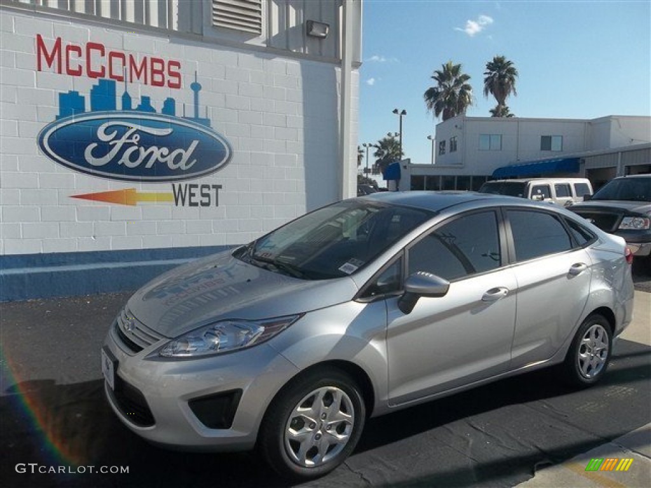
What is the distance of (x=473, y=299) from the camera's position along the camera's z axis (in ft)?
11.4

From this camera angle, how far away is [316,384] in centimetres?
287

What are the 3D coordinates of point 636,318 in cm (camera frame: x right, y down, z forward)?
(384, 92, 665)

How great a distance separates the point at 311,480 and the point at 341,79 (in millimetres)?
6846

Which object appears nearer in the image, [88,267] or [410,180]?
[88,267]

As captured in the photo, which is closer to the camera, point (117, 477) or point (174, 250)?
point (117, 477)

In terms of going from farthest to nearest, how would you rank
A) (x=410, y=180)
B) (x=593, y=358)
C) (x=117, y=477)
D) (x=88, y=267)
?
(x=410, y=180), (x=88, y=267), (x=593, y=358), (x=117, y=477)

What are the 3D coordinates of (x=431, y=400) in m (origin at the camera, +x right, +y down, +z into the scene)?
(0.68, 1.00, 3.44)

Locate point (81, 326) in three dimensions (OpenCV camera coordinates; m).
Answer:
(-2.56, 0.87, 5.63)

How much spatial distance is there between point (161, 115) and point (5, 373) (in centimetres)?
407

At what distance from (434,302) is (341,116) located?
5.82 meters

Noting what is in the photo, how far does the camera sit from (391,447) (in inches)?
132

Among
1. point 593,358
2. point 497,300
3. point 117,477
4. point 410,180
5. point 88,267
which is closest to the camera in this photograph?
point 117,477

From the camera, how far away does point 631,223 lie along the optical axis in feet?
29.2

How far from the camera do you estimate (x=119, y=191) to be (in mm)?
7043

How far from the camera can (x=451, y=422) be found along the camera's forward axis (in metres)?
3.72

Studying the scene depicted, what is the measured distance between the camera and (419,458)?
10.6 ft

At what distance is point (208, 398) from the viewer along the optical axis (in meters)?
2.71

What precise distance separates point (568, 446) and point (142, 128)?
6.12 m

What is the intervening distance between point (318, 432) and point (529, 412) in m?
1.81

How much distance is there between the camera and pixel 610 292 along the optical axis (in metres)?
4.35

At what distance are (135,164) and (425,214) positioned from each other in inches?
189
